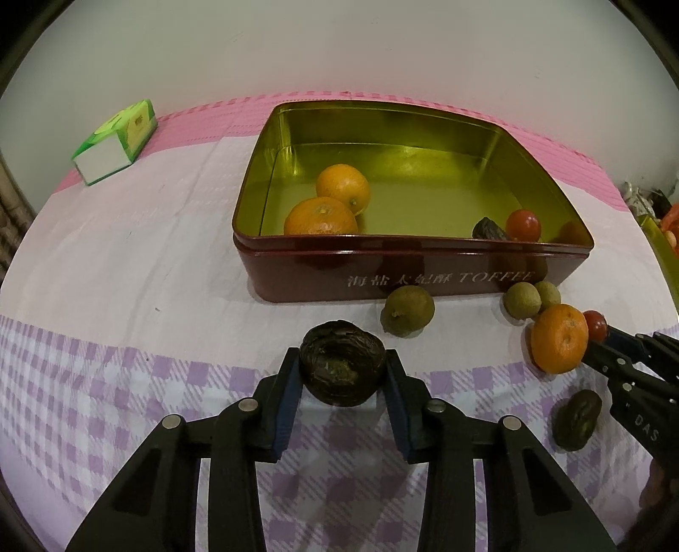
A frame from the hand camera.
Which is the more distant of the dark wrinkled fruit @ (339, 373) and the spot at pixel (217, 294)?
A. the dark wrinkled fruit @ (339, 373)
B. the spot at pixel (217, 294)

B

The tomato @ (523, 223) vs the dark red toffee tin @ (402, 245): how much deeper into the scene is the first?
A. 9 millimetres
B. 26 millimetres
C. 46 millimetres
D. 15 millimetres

C

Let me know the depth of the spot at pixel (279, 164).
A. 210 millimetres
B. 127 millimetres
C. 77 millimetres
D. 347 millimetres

A

